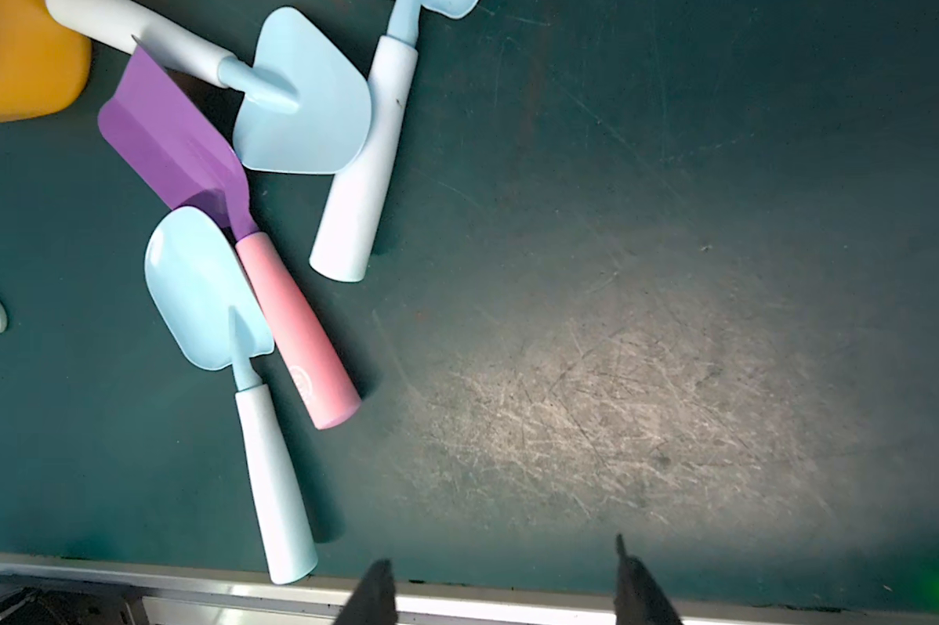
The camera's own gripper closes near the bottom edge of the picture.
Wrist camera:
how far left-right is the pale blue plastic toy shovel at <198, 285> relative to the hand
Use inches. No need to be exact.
left: 7

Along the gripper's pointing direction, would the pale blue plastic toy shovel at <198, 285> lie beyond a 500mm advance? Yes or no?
No

